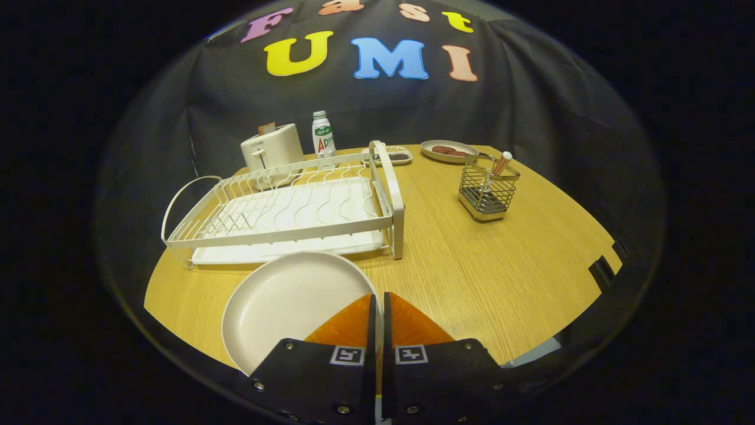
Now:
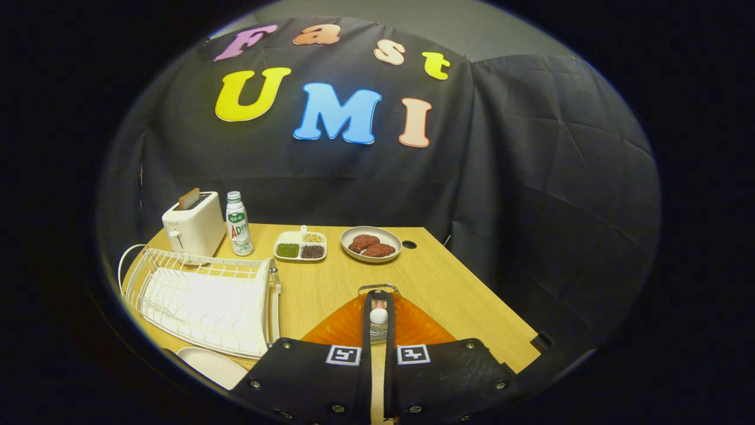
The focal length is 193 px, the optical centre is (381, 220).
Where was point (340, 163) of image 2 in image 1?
[401, 95]
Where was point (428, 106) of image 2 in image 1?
[467, 51]
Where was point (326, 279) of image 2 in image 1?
[419, 176]
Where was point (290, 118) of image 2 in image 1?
[346, 64]
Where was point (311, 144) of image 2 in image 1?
[372, 82]
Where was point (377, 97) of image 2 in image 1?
[420, 44]
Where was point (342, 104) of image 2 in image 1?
[391, 50]
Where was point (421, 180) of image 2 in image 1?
[478, 109]
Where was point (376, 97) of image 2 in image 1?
[419, 45]
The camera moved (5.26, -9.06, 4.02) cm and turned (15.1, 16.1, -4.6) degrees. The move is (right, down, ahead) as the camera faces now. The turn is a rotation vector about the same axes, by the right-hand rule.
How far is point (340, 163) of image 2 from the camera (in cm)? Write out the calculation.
Same point in image 1: (401, 95)
Lens distortion: too large to triangulate
Estimated depth ≈ 41.5 cm
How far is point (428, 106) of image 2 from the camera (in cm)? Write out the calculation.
Same point in image 1: (467, 51)
Lens distortion: too large to triangulate
Estimated depth ≈ 43.3 cm
